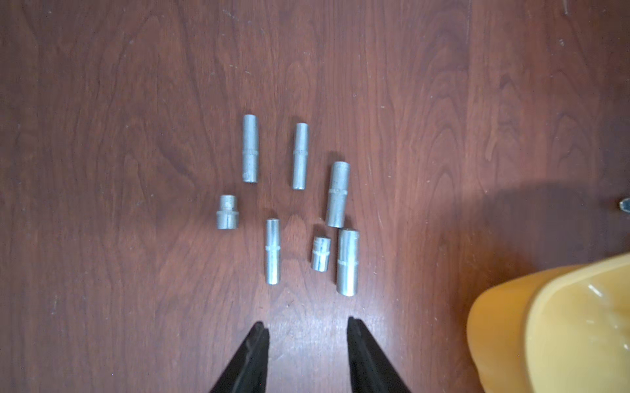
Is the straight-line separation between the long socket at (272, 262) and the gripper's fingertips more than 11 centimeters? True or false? False
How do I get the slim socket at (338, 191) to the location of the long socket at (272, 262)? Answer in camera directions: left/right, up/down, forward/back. 5.0 centimeters left, then 5.1 centimeters down, then 0.3 centimeters back
